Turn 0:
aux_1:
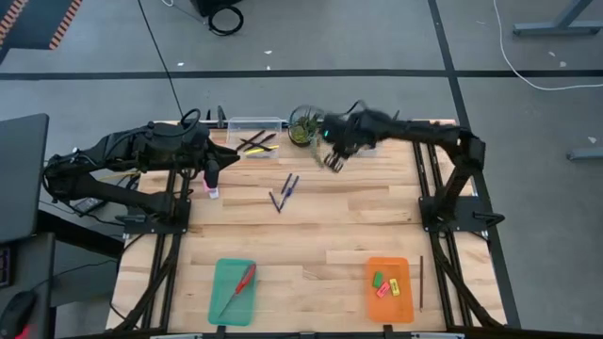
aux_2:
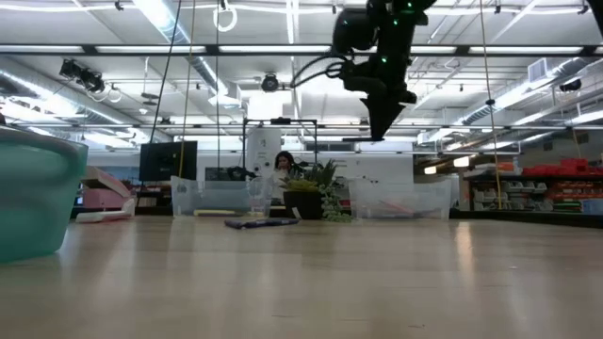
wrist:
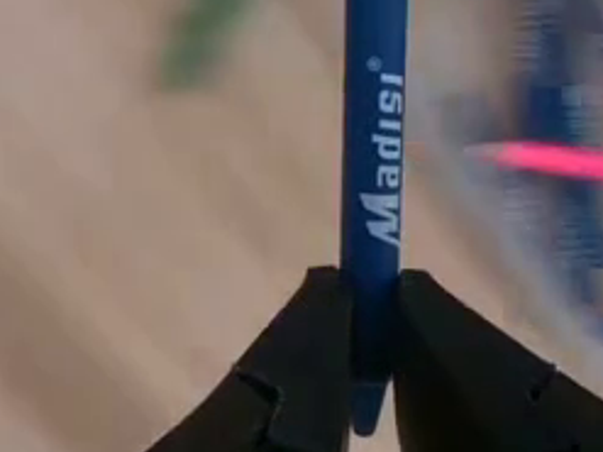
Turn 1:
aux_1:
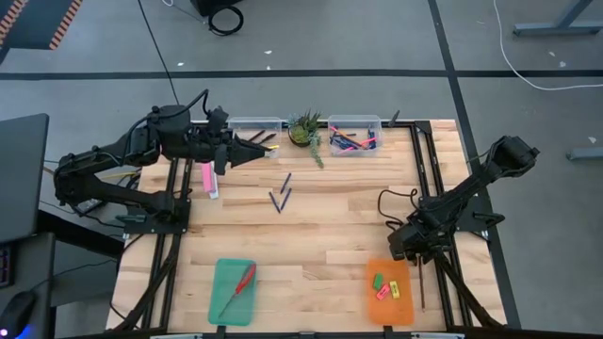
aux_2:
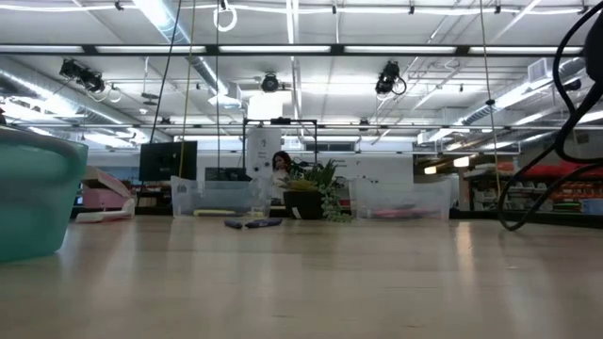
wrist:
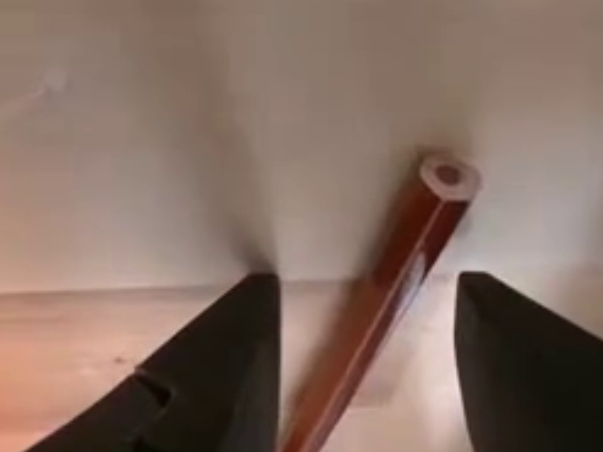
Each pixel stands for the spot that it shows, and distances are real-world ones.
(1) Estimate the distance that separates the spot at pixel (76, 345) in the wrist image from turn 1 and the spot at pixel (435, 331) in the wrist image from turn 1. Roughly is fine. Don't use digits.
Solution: six centimetres
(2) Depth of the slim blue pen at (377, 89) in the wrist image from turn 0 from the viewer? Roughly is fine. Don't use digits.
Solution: nine centimetres
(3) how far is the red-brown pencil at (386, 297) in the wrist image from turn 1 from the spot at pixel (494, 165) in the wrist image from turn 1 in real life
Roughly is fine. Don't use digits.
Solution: three centimetres
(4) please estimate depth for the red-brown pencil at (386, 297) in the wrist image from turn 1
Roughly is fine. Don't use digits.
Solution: twelve centimetres
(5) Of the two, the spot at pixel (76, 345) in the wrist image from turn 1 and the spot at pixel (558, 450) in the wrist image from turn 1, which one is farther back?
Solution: the spot at pixel (76, 345) in the wrist image from turn 1
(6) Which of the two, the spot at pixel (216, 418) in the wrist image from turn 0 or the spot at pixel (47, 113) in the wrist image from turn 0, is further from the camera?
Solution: the spot at pixel (47, 113) in the wrist image from turn 0
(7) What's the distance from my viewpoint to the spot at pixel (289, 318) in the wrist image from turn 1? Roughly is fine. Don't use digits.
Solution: twelve centimetres
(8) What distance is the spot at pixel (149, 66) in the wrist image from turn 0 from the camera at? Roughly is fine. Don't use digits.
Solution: twenty-four centimetres
